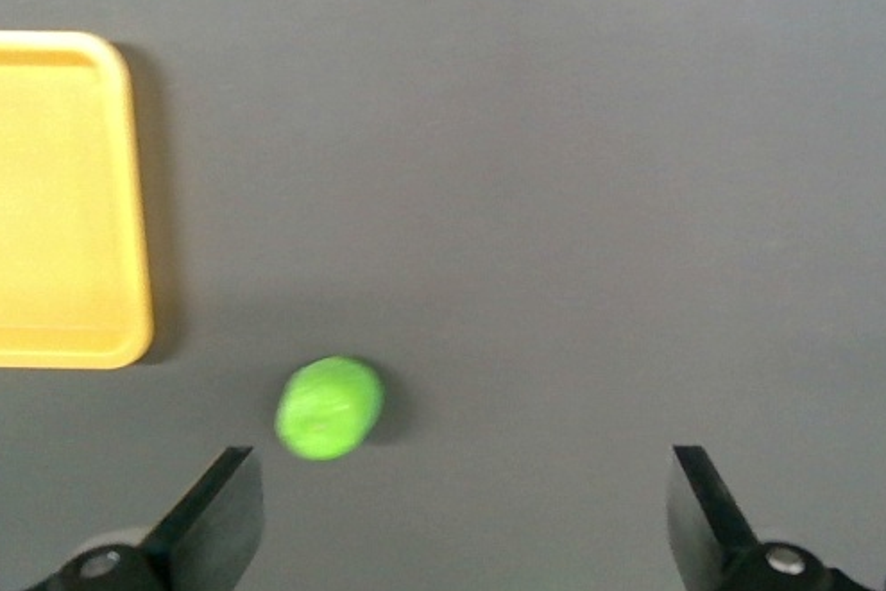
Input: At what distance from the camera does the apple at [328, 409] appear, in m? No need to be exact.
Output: 0.52
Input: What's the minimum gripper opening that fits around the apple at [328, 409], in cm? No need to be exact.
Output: 8
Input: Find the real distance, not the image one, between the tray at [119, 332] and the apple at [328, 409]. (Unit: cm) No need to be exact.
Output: 21
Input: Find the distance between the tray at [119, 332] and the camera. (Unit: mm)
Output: 581
